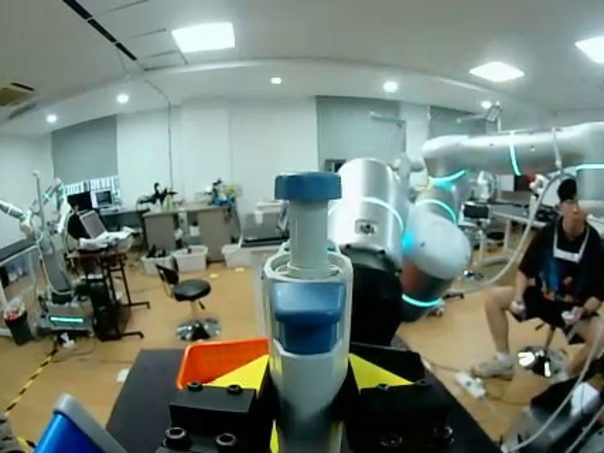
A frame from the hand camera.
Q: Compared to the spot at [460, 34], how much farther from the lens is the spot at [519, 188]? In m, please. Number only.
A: 3.2
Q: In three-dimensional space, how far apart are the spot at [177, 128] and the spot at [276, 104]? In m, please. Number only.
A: 1.8
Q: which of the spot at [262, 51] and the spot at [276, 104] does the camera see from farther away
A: spot at [276, 104]
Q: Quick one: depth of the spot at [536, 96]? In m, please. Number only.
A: 3.8
